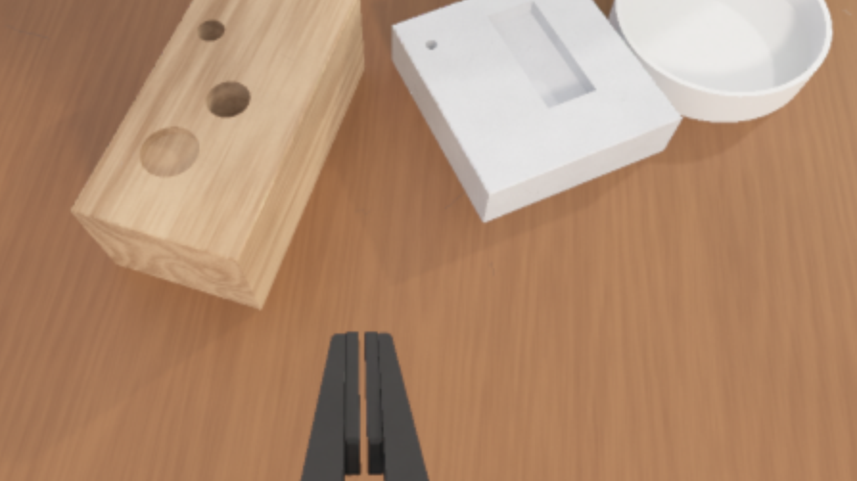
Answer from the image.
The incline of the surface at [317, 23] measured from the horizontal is 0°.
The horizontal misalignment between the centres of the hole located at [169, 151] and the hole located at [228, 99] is 23 mm.
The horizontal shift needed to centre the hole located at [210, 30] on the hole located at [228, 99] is 28 mm.
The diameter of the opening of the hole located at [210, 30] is 9 mm.
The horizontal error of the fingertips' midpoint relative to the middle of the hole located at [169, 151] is 96 mm.
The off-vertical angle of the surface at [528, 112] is 90°.
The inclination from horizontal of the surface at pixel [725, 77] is 0°.
